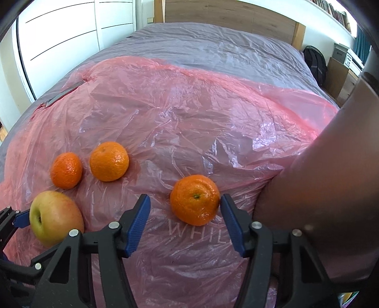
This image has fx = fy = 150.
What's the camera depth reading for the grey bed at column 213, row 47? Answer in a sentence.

The depth is 21.1 inches.

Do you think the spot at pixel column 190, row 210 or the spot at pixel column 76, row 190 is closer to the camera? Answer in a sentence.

The spot at pixel column 190, row 210 is closer.

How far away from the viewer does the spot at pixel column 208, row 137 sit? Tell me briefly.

Depth: 6.5 inches.

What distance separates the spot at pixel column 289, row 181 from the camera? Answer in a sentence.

I'd say 3.8 inches.

